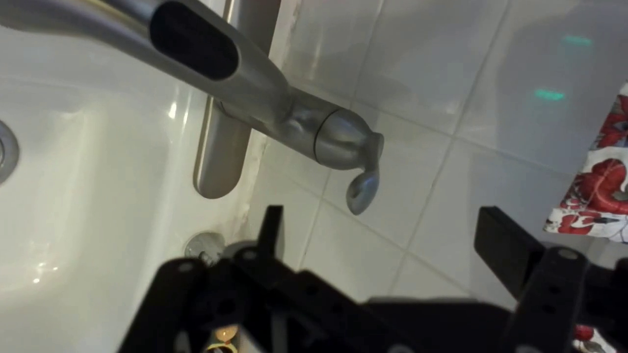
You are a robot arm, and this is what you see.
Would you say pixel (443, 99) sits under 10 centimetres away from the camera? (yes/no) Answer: no
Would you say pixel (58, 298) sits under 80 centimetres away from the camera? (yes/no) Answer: yes
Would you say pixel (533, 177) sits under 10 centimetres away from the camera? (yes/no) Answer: no
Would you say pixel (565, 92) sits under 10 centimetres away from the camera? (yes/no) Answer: no
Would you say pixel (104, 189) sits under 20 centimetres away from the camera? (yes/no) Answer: no
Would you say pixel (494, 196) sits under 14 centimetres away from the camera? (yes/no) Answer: no
